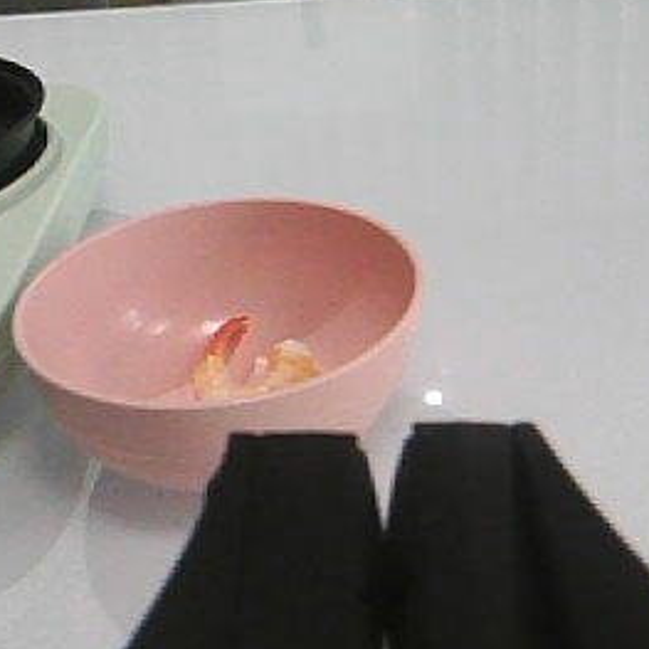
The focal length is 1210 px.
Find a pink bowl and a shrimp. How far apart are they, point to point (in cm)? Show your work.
Pink bowl: pixel (112, 329), depth ≈ 43.1 cm
Shrimp: pixel (206, 378), depth ≈ 43.0 cm
Offset across the image ≈ 3.8 cm
Depth offset = 43.1 - 43.0 = 0.1 cm
Straight-line distance = √(offset across the image² + depth offset²) = √(3.8² + 0.1²) = 3.8 cm
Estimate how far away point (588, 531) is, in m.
0.093
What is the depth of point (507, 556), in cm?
9.5
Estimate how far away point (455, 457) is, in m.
0.108
